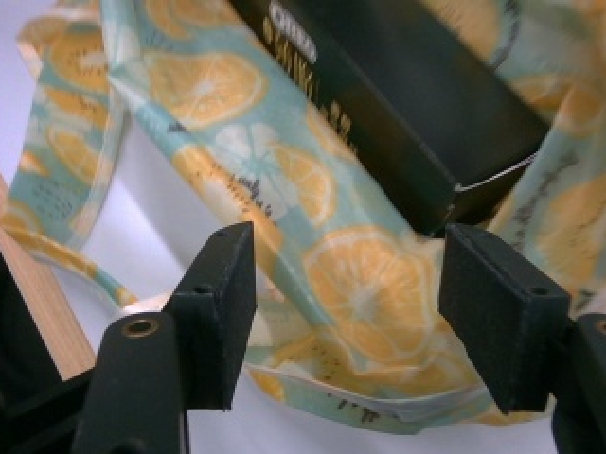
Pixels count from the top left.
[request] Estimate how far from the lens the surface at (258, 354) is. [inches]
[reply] 5.3
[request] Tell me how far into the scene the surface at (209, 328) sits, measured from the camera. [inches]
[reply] 2.9
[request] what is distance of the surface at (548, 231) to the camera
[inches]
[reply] 5.8
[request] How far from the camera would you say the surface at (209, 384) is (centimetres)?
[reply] 7.6
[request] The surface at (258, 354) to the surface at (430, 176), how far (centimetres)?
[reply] 8.5
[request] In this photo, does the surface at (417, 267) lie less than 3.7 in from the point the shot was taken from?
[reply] no
